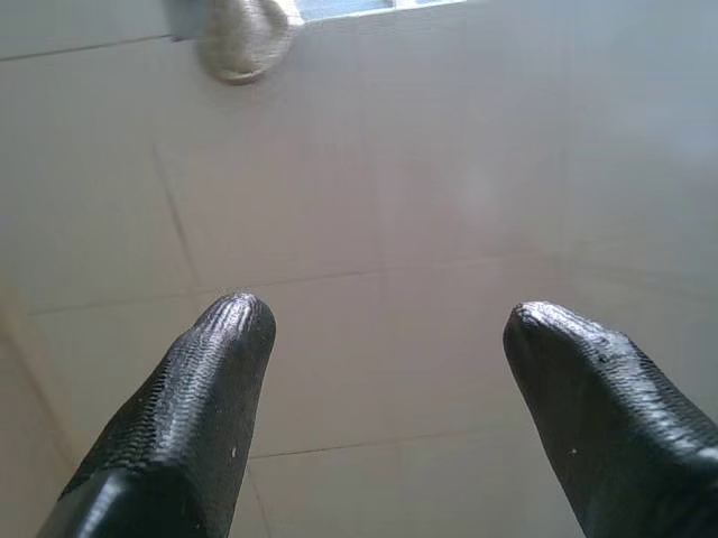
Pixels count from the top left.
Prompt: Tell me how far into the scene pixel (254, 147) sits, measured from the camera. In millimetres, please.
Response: That's 421 millimetres.

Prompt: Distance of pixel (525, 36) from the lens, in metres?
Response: Maybe 0.396 metres.

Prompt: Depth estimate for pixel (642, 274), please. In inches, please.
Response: 19.5 inches, roughly.

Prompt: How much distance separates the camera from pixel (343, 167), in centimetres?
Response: Roughly 43.3 centimetres.

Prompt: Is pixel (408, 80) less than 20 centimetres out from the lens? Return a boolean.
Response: False

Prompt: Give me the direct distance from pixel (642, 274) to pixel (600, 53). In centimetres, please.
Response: The distance is about 23.6 centimetres.

